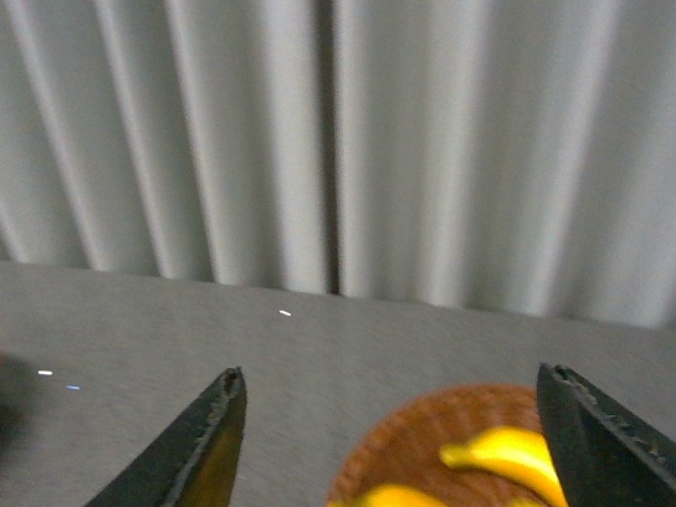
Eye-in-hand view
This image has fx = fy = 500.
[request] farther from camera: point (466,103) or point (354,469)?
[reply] Point (466,103)
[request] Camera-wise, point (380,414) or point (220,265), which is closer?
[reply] Point (380,414)
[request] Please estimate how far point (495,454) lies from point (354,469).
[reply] 4.5 inches
